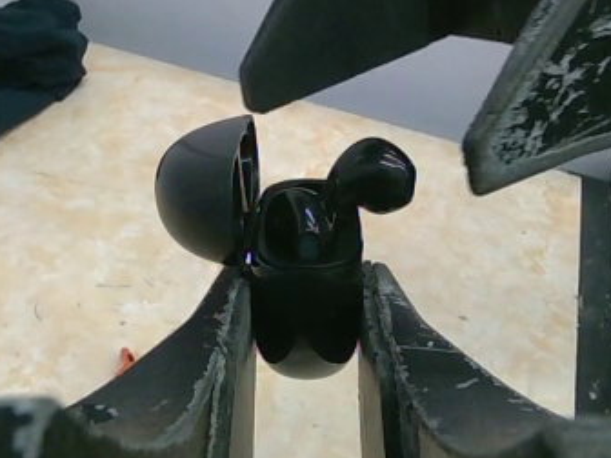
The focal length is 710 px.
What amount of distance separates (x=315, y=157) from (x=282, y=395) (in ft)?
1.00

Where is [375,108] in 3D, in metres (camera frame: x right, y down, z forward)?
(0.083, -0.145, 0.842)

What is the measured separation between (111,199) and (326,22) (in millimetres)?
454

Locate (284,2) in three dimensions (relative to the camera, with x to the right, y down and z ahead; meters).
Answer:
(-0.005, -0.057, 0.177)

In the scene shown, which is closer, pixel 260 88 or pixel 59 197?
pixel 260 88

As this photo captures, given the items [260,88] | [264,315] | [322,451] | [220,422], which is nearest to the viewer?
[220,422]

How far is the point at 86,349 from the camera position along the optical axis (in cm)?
46.8

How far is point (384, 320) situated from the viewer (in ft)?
0.37

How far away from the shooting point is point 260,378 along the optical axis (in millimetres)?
467

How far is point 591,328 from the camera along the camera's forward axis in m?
0.56

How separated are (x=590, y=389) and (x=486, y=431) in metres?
0.48

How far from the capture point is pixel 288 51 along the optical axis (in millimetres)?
181

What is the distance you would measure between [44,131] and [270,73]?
0.56 meters

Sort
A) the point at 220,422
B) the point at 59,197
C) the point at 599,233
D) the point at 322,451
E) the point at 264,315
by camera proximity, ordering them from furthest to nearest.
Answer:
the point at 599,233 → the point at 59,197 → the point at 322,451 → the point at 264,315 → the point at 220,422

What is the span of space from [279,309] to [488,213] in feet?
1.86

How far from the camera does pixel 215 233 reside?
0.404 feet

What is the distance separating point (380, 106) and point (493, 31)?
0.64m

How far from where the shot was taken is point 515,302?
1.854 feet

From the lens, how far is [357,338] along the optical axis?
0.438ft

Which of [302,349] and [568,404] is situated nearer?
[302,349]

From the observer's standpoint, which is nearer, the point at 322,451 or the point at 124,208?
the point at 322,451

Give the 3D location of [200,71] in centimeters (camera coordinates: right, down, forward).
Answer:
(-13.6, -20.5, 91.6)

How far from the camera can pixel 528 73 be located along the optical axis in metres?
0.12
